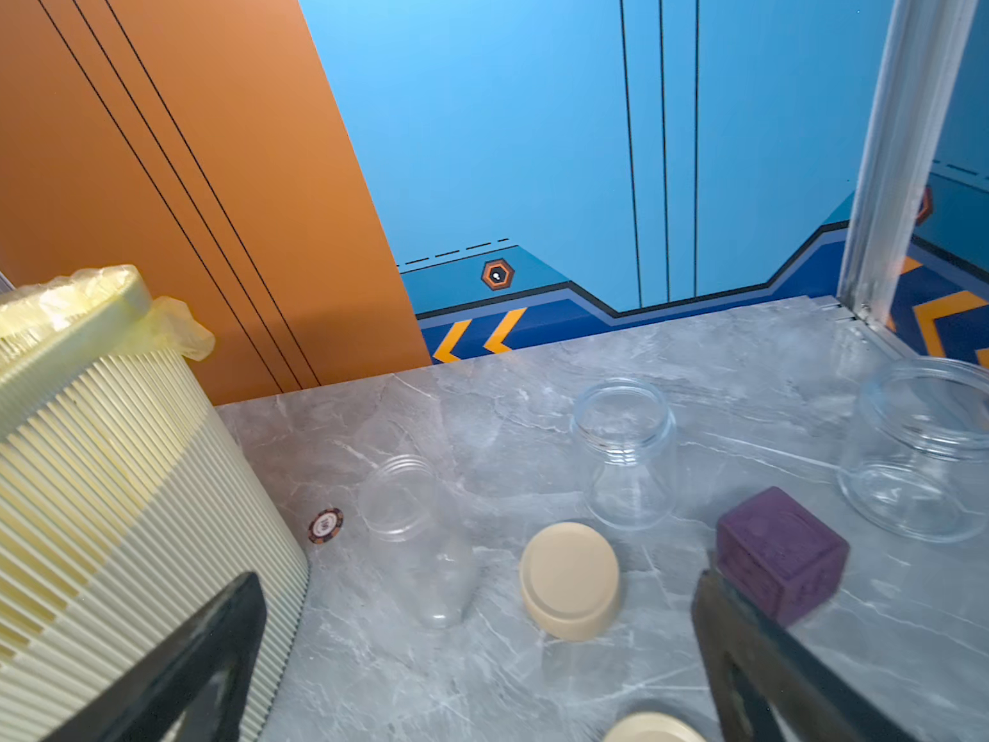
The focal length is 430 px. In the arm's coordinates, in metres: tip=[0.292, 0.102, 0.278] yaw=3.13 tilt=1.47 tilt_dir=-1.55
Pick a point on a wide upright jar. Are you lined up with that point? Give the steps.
Wide upright jar: at (936, 453)
Going straight down, the gripper lands: below the image
Error right in the image ≈ 0.256 m
Error up in the image ≈ 0.152 m
Image right, in the arm's axes = (cos(yaw), sin(yaw)) = (cos(3.13), sin(3.13)) = (-1.000, 0.012)
Image up, in the arm's axes = (-sin(yaw), cos(yaw)) = (-0.012, -1.000)
Move = error right · image right + error up · image up = 0.256 · (-1.000, 0.012) + 0.152 · (-0.012, -1.000) = (-0.258, -0.149) m
New position = tip + move = (0.292, 0.102) + (-0.258, -0.149) = (0.034, -0.047) m
Length of the move = √((-0.258)² + (-0.149)²) = 0.298 m
Lined up (within 0.02 m)? 0.298 ≥ 0.02, so no
